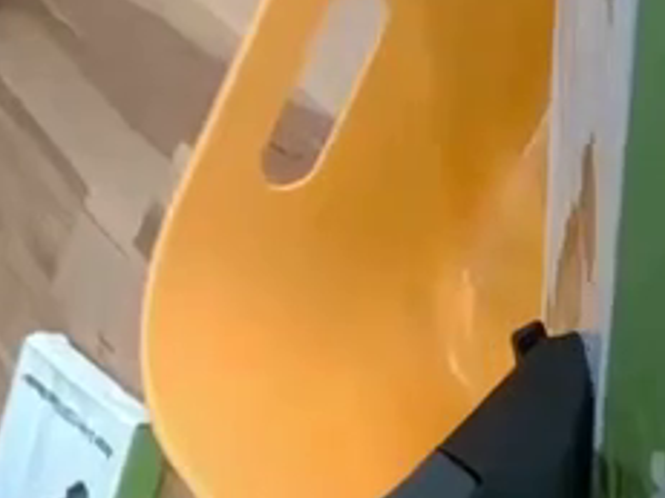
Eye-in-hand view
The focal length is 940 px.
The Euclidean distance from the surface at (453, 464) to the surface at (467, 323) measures 16.0 cm.
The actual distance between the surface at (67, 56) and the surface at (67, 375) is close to 13.6 cm.
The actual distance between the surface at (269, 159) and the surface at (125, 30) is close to 19.6 cm.
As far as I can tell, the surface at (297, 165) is 21.1 cm from the camera.
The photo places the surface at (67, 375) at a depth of 35.2 cm.
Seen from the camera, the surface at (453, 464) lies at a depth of 7.3 cm.
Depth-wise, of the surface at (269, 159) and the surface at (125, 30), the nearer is the surface at (269, 159).
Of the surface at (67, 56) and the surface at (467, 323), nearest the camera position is the surface at (467, 323).
